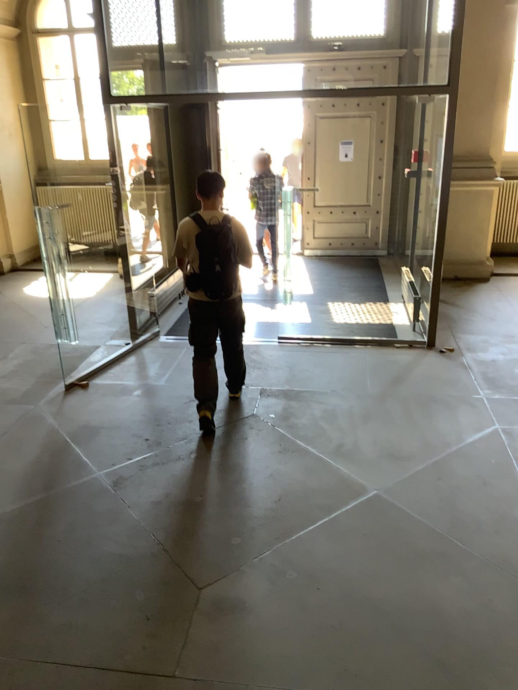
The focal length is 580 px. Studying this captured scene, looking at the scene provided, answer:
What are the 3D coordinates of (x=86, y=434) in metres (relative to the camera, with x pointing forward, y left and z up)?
(4.13, 1.23, -0.69)

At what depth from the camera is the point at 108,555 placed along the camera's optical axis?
9.82 feet

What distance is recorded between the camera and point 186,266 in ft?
13.1

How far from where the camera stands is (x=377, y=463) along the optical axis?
3.73 metres

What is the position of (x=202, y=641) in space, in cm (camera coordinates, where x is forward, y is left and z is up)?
(249, 24, -132)

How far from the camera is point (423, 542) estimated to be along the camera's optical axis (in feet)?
9.95

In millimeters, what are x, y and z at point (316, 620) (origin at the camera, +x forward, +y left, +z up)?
(2588, -259, -1269)

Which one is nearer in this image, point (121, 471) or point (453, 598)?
point (453, 598)

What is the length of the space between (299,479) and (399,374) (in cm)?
175

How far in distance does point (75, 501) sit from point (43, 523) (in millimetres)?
232

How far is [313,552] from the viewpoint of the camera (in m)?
2.98

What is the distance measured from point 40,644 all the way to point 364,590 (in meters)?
1.47

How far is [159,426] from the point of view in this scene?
4.24 m

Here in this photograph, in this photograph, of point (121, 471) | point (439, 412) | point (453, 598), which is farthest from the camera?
point (439, 412)

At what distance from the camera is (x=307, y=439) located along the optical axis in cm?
403

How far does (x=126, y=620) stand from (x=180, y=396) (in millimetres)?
2225

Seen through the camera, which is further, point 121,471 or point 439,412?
point 439,412

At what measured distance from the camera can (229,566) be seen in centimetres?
290

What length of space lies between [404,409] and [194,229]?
207 cm

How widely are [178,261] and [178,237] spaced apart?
0.17 metres

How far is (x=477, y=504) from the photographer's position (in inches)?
130

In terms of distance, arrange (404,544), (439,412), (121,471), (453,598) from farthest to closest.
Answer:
(439,412) → (121,471) → (404,544) → (453,598)
